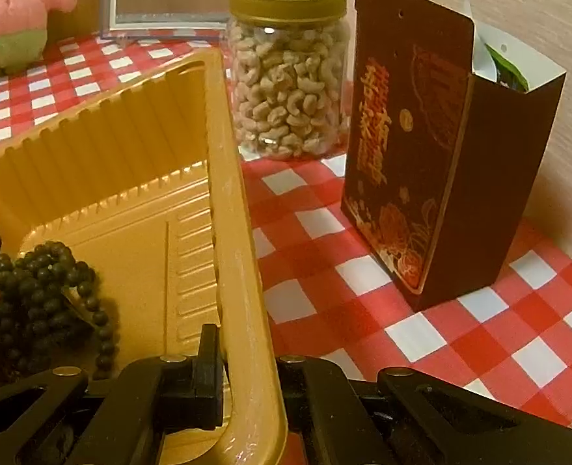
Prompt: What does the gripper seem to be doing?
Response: It seems to be putting the bunch of grapes into the container or taking it out, though a single photo doesn't show which.

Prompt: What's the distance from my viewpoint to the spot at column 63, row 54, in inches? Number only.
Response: 23.3

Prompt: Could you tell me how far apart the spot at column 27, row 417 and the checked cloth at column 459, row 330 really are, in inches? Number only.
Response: 9.7

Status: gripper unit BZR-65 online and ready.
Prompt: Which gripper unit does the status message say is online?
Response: The status message says unit BZR-65 is online.

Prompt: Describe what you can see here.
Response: A deep yellow-orange tub with a bunch of dark grapes inside fills the left side, with dark gripper parts along the bottom edge. Behind it, a clear jar of cashew-like nuts and a tall decorated dark red box stand on a red and white checked cloth. Part of something pink shows in the top left corner.

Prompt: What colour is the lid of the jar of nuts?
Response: The jar's lid is a golden yellow.

